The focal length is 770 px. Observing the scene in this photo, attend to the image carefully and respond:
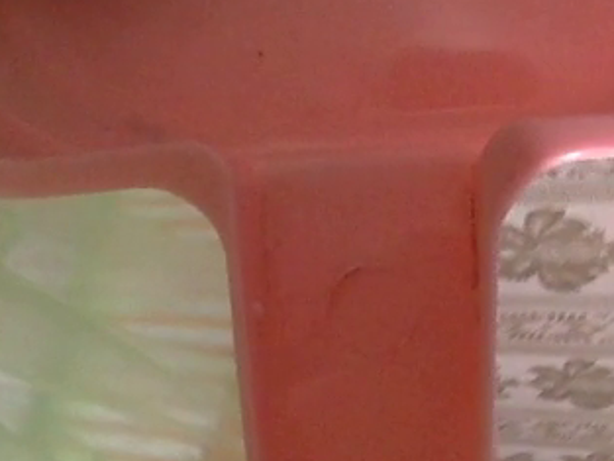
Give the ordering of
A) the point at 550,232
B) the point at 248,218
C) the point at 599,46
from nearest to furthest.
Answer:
the point at 248,218 → the point at 599,46 → the point at 550,232

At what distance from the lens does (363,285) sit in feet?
0.228

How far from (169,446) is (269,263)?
144mm

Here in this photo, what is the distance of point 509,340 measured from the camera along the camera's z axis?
1.489 feet

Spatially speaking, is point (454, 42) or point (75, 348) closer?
point (454, 42)

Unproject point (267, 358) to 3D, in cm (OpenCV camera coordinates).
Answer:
(-0.4, 1.2, 7.1)

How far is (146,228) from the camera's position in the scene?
7.62 inches

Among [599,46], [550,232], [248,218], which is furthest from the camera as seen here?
[550,232]

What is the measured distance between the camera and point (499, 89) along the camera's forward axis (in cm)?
10.0

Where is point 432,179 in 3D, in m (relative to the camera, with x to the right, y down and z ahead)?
(0.011, -0.004, 0.068)

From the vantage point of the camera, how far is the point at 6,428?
0.167 metres

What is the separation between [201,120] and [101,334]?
0.093 meters

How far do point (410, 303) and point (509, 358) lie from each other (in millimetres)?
423

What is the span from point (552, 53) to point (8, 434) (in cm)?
13.5

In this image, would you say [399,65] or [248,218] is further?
[399,65]

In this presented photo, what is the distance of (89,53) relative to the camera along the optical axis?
4.34 inches

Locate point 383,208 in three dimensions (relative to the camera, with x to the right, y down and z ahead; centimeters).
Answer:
(0.7, -0.2, 6.9)

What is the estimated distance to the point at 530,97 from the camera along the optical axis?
0.326 ft

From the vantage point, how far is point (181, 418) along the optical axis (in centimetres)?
20.3

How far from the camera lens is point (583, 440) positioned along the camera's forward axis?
0.535 metres

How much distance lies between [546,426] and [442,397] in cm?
50.7

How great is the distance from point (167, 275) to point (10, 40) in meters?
0.090
